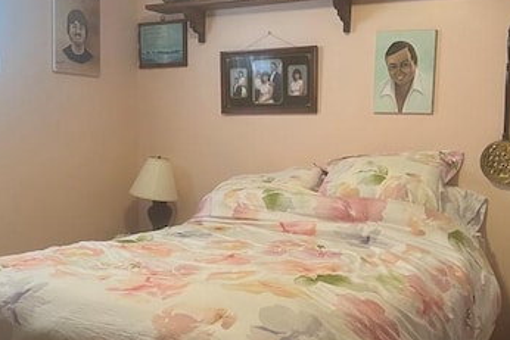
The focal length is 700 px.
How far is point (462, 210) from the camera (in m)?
3.02
